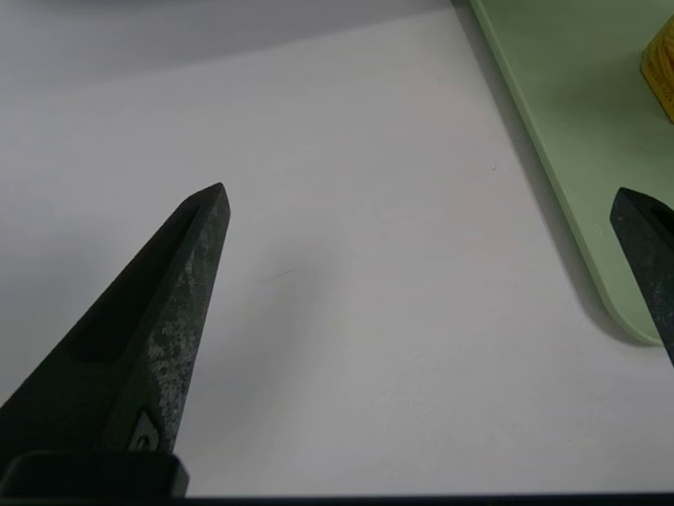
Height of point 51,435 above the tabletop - 179 mm.
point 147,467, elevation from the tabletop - 183 mm.
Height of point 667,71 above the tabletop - 21 mm.
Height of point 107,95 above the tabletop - 0 mm.
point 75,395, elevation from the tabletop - 175 mm.
